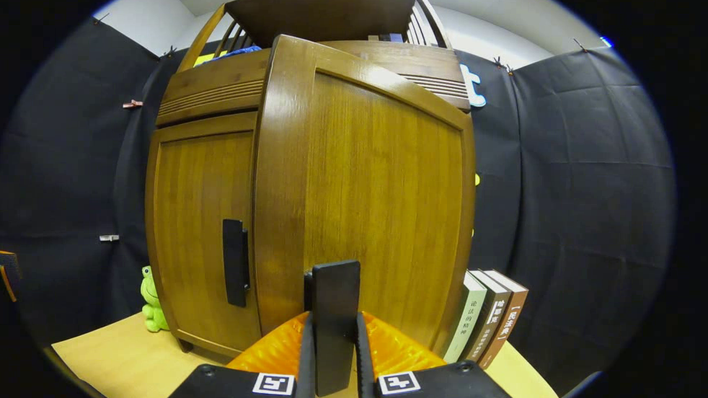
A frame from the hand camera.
**Question:** Of point column 434, row 361 and the green frog plush seen at column 151, row 301, which has the smaller depth? Return JSON.
**Answer:** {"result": "point column 434, row 361"}

**Question:** Point column 519, row 210 to the green frog plush seen at column 151, row 301, how far (cm)? No need to be exact. Return JSON.
**Answer:** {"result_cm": 144}

**Question:** In this picture, how far from the camera is point column 268, row 297 (cm)? No need to be exact. Return JSON.
**Answer:** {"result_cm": 12}

